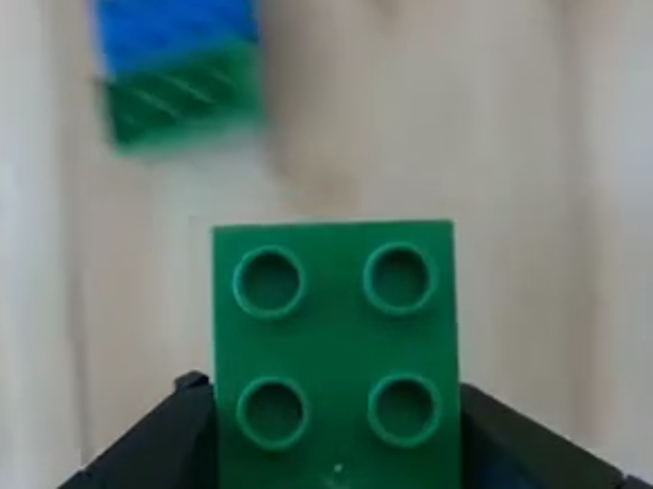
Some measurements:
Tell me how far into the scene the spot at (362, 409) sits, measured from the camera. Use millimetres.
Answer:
89 millimetres
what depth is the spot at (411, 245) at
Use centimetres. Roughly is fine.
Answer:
9 centimetres
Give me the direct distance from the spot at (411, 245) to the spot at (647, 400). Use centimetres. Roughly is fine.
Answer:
21 centimetres
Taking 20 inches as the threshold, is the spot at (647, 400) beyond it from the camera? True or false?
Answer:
false
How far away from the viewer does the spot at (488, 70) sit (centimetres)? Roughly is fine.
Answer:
27 centimetres
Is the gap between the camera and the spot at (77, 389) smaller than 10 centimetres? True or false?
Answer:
false
